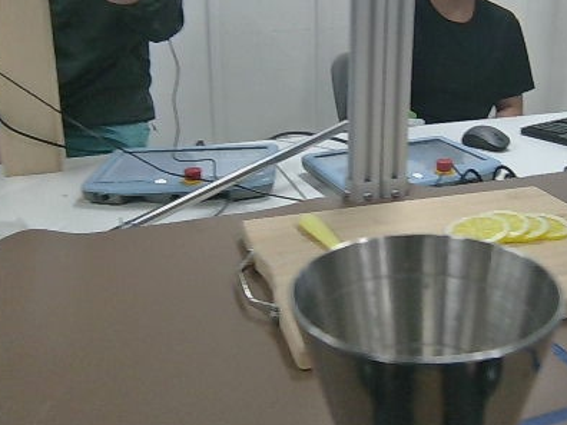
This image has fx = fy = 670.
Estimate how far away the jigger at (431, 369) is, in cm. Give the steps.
Physical size ≈ 6.6 cm
Opposite edges: (315, 369), (539, 369)
Size in the image = 539 - 315 = 224 px
Distance = focal length * physical size / size in the image = 670 * 6.6 / 224 = 19.7 cm
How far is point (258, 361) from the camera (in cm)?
42.8
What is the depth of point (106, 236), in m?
0.613
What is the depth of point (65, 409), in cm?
38.5
